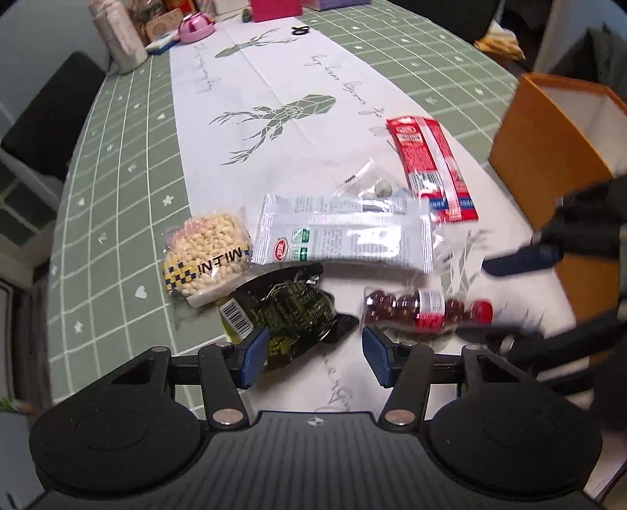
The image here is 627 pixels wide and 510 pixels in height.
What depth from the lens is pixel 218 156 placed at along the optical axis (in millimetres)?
298

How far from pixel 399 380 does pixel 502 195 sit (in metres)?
0.252

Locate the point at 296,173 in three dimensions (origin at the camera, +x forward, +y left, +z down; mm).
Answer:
(274, 17, -85)

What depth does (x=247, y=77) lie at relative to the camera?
36.9cm

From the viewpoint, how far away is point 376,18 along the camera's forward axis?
447 mm

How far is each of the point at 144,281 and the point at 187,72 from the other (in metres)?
0.405

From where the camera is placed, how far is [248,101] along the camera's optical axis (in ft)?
1.112

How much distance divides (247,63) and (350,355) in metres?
0.456

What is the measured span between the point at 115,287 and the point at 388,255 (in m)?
0.256

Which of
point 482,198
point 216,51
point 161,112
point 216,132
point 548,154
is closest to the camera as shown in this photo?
point 548,154

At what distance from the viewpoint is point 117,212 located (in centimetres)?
28.6

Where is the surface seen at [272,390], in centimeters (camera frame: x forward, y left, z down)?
(19.6, 3.0, 9.2)

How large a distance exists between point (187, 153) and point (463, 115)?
33.9 centimetres

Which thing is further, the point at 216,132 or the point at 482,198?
the point at 216,132

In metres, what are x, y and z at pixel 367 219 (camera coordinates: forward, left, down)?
(0.214, -0.039, -0.031)

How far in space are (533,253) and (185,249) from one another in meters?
0.248

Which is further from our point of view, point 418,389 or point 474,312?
point 474,312

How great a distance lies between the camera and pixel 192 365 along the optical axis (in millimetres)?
91

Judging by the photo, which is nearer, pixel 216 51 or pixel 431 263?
pixel 431 263

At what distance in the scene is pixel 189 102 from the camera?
1.185 ft

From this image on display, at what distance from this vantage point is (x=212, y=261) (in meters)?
0.219

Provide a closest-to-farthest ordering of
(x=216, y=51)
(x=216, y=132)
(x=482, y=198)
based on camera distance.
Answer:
(x=482, y=198), (x=216, y=132), (x=216, y=51)

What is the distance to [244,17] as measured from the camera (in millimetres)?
490
